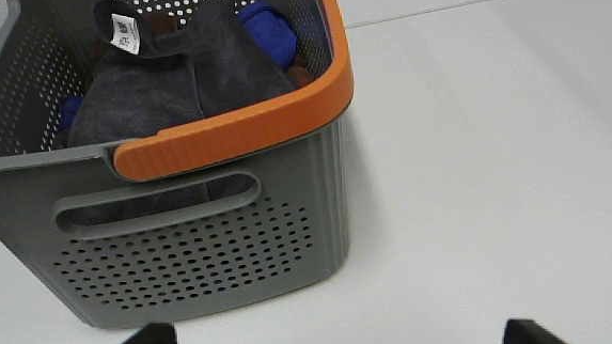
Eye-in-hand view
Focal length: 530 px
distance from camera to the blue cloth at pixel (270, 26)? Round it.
about 55 cm
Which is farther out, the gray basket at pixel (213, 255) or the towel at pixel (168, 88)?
the towel
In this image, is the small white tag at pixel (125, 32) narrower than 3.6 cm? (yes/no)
yes
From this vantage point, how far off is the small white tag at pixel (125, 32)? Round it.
about 48 cm
